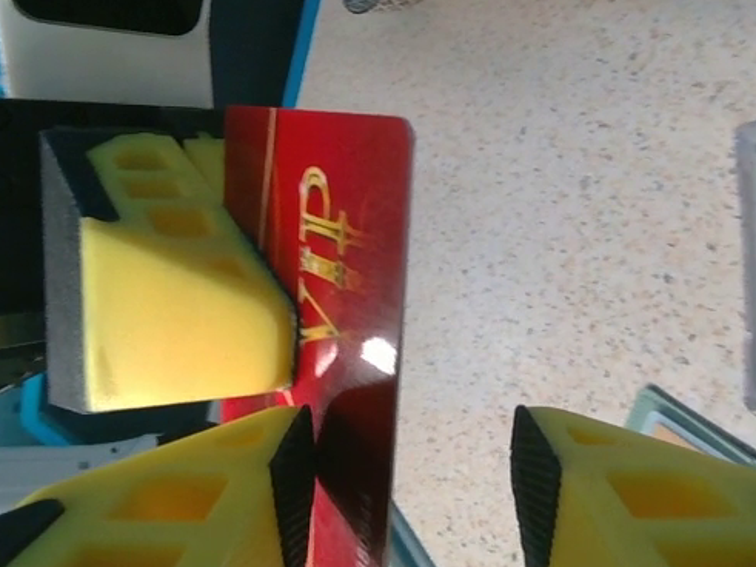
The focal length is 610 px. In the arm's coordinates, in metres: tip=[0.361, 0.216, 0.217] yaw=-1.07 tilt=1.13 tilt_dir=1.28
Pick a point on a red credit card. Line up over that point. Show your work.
Red credit card: pixel (317, 188)
Spot straight below the gripper: (413, 435)
Gap right in the picture: about 0.002 m
Gap up in the picture: about 0.037 m
Picture right, in the arm's axes = (cos(yaw), sin(yaw)) = (cos(-1.07), sin(-1.07)) = (0.480, -0.877)
Picture up, in the arm's axes = (-sin(yaw), cos(yaw)) = (0.877, 0.480)
Move = gap right * picture right + gap up * picture up = 0.002 * (0.480, -0.877) + 0.037 * (0.877, 0.480) = (0.033, 0.016) m
New position = tip + move = (0.361, 0.216) + (0.033, 0.016) = (0.394, 0.232) m
Length of the move = sqrt(0.033^2 + 0.016^2) = 0.037 m
Lined up to begin with (within 0.02 m)? 0.037 >= 0.02, so no
